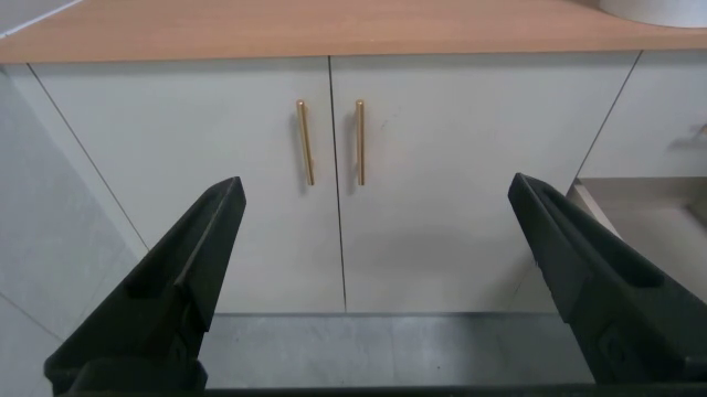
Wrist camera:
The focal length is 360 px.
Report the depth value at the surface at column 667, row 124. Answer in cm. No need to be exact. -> around 53 centimetres
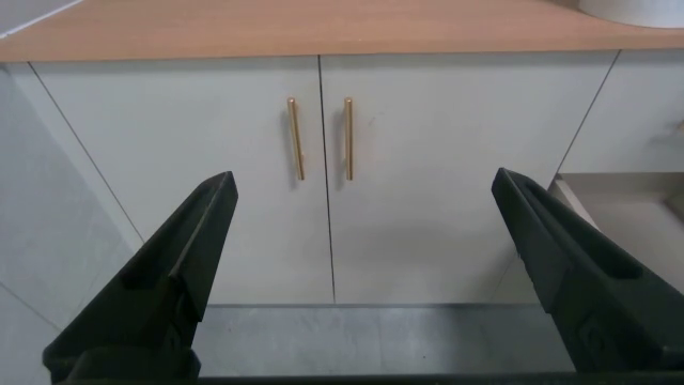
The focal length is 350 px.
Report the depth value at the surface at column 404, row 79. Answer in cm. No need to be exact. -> around 49 centimetres
